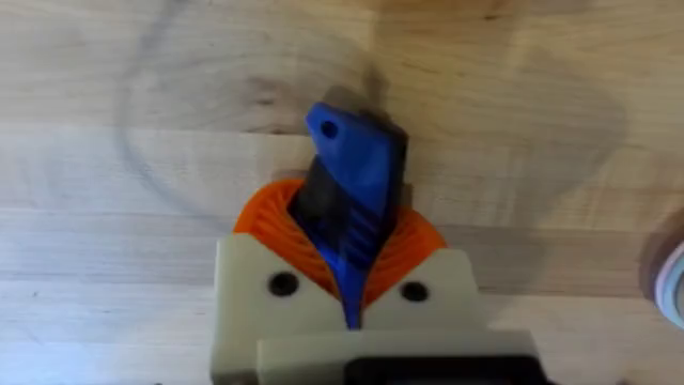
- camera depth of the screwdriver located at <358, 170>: 171 millimeters
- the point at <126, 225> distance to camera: 205 millimeters
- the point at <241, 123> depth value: 184 millimeters
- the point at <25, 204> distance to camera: 198 millimeters
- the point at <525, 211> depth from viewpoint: 209 millimeters
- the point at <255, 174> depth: 195 millimeters
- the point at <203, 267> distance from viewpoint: 218 millimeters
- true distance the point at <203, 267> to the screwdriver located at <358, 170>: 110 millimeters
